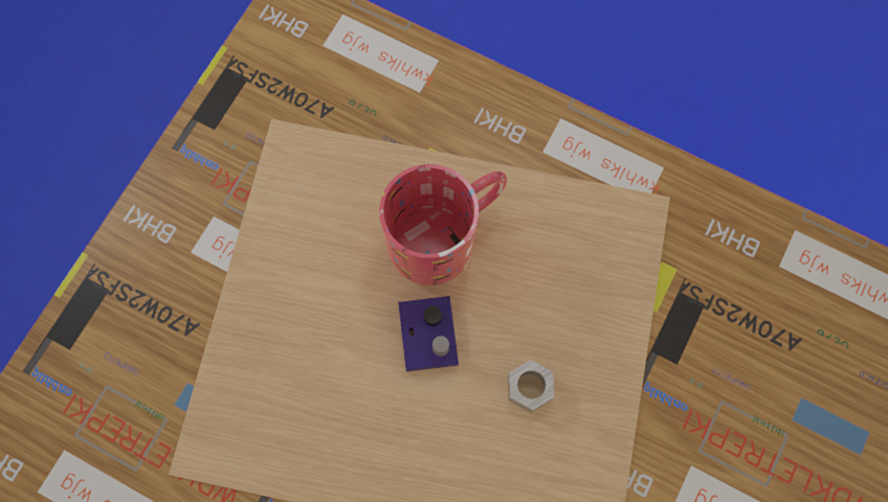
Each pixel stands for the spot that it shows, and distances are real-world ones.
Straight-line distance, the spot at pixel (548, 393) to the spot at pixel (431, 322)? about 0.120 m
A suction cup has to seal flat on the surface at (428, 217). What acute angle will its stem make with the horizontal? about 90 deg
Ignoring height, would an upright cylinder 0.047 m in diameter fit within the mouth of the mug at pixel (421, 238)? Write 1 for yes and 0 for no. 1
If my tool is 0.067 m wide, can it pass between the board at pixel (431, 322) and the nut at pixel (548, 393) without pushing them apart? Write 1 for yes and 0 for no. 0
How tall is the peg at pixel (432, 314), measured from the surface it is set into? about 0.011 m
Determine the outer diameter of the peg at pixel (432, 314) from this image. about 0.016 m
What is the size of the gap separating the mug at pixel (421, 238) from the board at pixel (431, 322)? about 0.015 m
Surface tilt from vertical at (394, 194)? about 2 deg
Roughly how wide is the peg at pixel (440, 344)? about 0.014 m
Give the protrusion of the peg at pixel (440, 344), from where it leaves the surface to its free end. about 0.019 m
